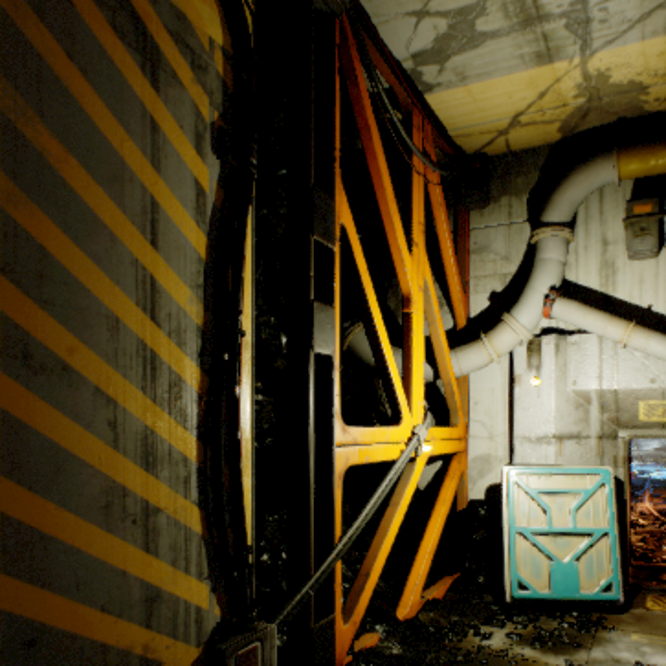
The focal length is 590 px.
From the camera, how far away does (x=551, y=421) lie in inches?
340

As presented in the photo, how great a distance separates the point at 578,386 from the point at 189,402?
6616mm

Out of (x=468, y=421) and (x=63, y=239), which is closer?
(x=63, y=239)

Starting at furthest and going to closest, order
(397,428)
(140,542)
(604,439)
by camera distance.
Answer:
1. (604,439)
2. (397,428)
3. (140,542)

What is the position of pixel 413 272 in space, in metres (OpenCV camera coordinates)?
(1.09, -0.74, 7.87)

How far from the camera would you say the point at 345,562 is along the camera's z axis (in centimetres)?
756

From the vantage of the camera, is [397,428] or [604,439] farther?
[604,439]

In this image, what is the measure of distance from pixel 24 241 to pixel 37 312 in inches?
13.8

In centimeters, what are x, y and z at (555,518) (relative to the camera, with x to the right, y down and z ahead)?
(325, 271, 799)

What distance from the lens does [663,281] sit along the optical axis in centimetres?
859

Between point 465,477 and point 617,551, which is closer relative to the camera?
point 617,551

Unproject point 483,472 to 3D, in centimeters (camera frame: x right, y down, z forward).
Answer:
(255, 236, 944)

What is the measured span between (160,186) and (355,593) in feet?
14.5

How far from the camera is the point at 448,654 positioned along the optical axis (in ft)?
20.3

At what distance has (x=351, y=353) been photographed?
388 inches

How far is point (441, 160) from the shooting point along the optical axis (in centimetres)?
1045

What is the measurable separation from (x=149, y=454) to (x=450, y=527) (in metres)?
6.93

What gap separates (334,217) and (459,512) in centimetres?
567

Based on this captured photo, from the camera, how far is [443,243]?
9.31 meters

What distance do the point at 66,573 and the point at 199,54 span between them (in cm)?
349

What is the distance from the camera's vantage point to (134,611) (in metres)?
3.42

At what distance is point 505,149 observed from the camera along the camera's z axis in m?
9.97

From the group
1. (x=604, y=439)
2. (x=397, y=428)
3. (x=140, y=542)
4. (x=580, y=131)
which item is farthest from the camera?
(x=580, y=131)
